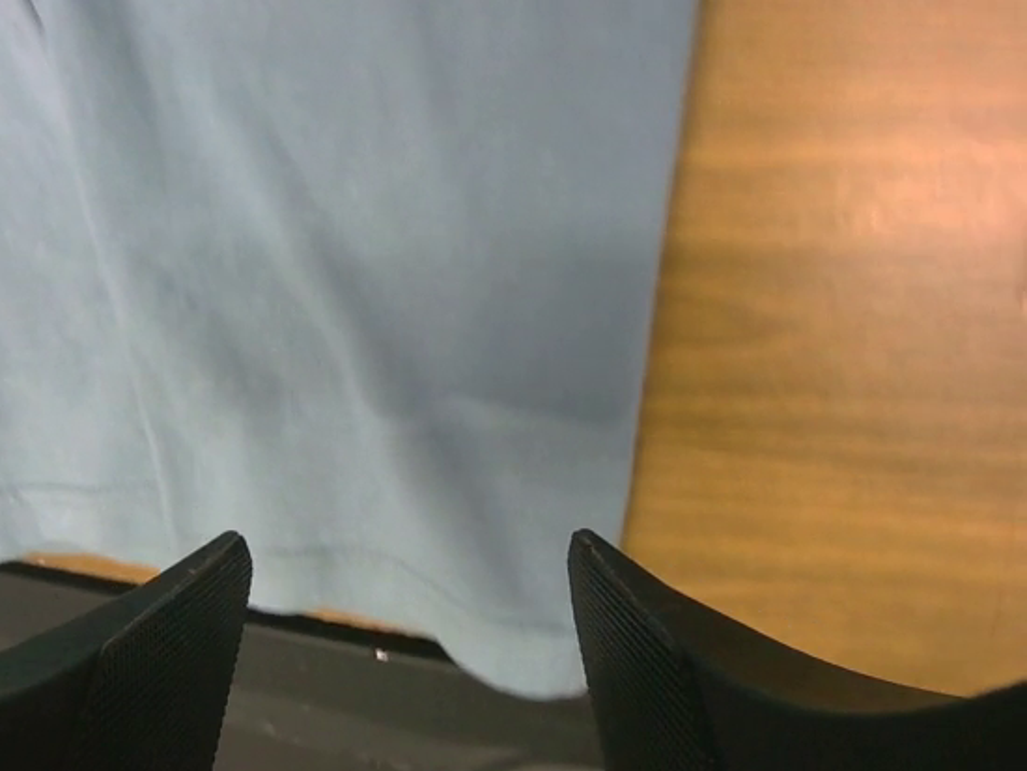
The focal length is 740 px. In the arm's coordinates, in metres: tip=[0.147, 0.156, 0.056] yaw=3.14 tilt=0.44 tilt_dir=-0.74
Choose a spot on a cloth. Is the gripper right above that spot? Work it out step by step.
Cloth: at (286, 271)
Going straight down, the gripper lands at: (471, 433)
Offset right in the picture ≈ -0.047 m
Offset up in the picture ≈ 0.038 m
Picture right, in the arm's axes = (cos(yaw), sin(yaw)) = (cos(3.14), sin(3.14)) = (-1.000, 0.002)
Picture up, in the arm's axes = (-sin(yaw), cos(yaw)) = (-0.002, -1.000)
Move = offset right · picture right + offset up · picture up = -0.047 · (-1.000, 0.002) + 0.038 · (-0.002, -1.000) = (0.047, -0.038) m
Goal = tip + move = (0.147, 0.156) + (0.047, -0.038) = (0.194, 0.118) m
Distance to move = √(0.047² + (-0.038)²) = 0.060 m
Lined up (within 0.02 m)? 0.060 ≥ 0.02, so no
